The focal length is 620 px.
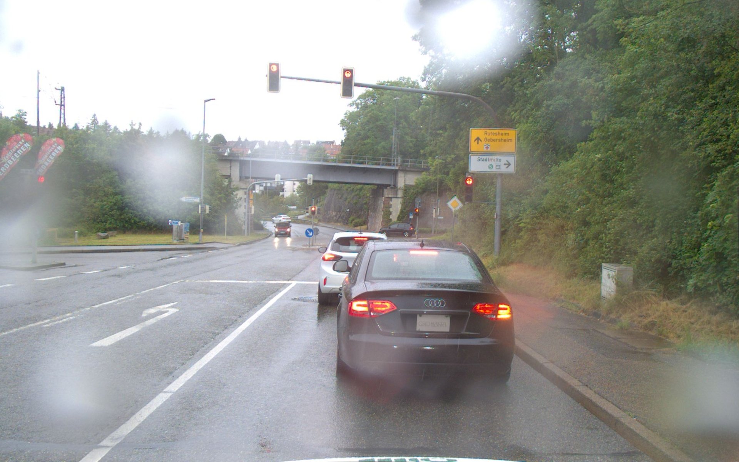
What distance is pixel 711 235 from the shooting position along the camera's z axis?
9.51 metres

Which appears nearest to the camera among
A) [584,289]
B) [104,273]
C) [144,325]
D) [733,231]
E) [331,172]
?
[733,231]

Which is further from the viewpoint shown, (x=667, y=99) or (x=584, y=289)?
(x=584, y=289)

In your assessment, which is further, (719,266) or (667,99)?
(667,99)

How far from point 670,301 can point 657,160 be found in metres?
2.48

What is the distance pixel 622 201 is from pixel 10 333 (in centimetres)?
1120

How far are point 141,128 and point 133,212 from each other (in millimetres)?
9670

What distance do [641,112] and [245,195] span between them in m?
68.3

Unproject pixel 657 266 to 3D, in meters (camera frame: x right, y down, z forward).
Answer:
(5.05, 0.67, 11.12)

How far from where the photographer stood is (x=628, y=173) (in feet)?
40.9

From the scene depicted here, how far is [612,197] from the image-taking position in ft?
44.2

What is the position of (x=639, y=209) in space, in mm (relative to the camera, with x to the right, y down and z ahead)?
(5040, -319, 11852)

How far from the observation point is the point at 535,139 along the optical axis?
80.1ft

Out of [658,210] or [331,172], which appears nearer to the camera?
[658,210]

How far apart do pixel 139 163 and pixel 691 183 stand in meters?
64.0

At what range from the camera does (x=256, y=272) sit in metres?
21.5

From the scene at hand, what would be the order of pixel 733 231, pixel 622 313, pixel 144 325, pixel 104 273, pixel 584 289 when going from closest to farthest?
pixel 733 231 < pixel 144 325 < pixel 622 313 < pixel 584 289 < pixel 104 273

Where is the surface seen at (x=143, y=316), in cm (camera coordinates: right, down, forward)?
(-389, 143, 1043)

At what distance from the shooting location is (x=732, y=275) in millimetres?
8766

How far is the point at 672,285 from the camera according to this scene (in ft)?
35.8

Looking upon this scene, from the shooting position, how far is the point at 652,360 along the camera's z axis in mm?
7386

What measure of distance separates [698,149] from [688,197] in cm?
74

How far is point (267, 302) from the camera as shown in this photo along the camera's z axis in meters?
12.7
